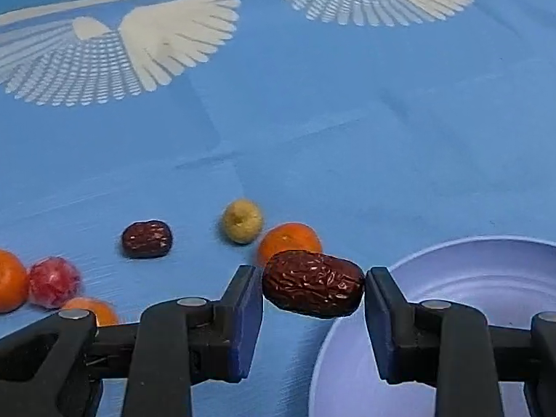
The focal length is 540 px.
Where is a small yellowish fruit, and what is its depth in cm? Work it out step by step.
Position in the image: (241, 221)
Endpoints: (226, 237), (257, 206)
Span in the image = √((257 - 226)² + (237 - 206)²) = 44 px
True span ≈ 2.7 cm
Depth = focal length · true span / span in the image = 540 · 2.7 / 44 = 33.1 cm
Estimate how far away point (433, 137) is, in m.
0.40
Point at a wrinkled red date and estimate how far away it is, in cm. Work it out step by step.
Position in the image: (309, 284)
Endpoints: (305, 315), (319, 254)
Span in the image = √((319 - 305)² + (315 - 254)²) = 63 px
True span ≈ 1.8 cm
Depth = focal length · true span / span in the image = 540 · 1.8 / 63 = 15.4 cm
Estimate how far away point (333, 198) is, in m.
0.35
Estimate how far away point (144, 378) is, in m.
0.07
